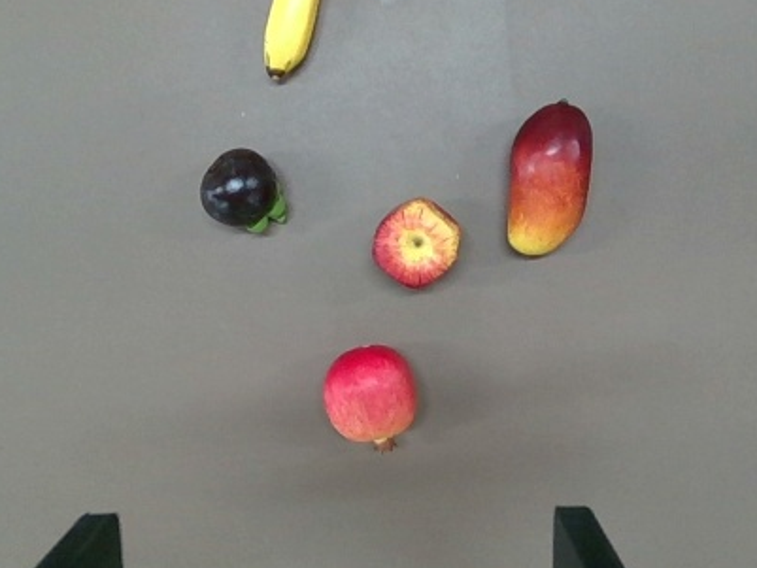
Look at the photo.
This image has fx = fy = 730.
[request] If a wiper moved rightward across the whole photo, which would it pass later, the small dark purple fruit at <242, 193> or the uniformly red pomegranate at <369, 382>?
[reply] The uniformly red pomegranate
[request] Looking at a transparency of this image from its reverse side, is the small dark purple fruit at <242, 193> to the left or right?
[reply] Right
